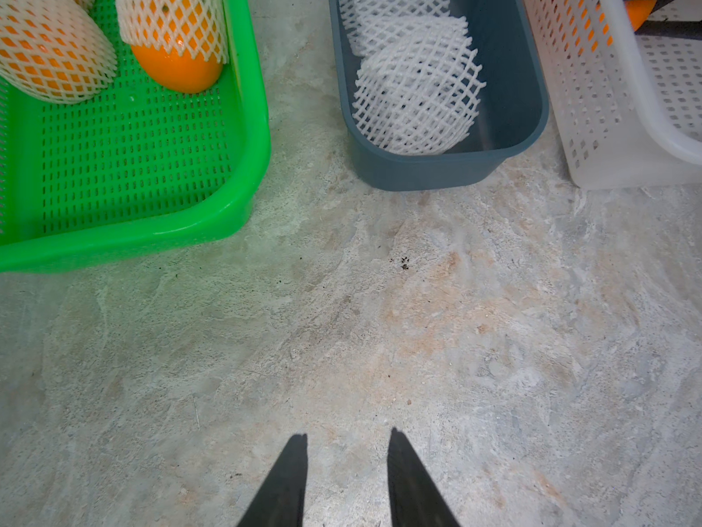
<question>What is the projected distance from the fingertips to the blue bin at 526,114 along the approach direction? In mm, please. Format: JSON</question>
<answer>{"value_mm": 210}</answer>
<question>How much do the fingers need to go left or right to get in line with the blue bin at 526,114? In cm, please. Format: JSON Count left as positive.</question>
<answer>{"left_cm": -14.6}</answer>
